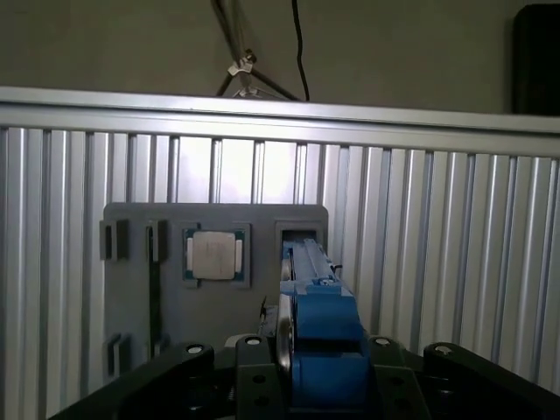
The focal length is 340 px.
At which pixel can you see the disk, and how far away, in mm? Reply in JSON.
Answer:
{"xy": [320, 315], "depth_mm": 104}

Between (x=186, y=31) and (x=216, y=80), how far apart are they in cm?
18.6

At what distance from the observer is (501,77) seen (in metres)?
1.114

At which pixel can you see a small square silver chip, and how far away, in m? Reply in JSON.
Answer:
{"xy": [214, 255], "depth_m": 0.301}

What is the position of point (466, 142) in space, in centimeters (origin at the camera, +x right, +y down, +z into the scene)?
(17.4, -6.6, 32.0)

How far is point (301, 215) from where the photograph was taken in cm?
31.2

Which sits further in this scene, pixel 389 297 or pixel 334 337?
pixel 389 297

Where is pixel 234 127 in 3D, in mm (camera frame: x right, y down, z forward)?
(-44, -79, 318)

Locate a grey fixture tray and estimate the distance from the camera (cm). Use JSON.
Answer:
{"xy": [218, 219], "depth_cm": 31.0}

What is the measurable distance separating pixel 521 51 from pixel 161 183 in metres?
1.241

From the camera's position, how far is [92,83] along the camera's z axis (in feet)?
3.625

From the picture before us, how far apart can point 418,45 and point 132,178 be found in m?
1.110

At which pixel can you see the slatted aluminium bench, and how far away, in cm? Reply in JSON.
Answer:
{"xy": [437, 262], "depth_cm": 32.5}

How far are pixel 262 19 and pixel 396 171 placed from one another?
0.984 m

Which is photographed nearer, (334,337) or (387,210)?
(334,337)

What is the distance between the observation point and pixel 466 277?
0.326 metres

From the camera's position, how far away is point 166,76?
1.103 m

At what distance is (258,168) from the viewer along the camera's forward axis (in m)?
0.321

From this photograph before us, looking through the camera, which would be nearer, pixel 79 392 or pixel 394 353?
pixel 394 353

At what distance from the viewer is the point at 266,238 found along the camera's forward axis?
0.313 meters

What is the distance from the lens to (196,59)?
3.614ft
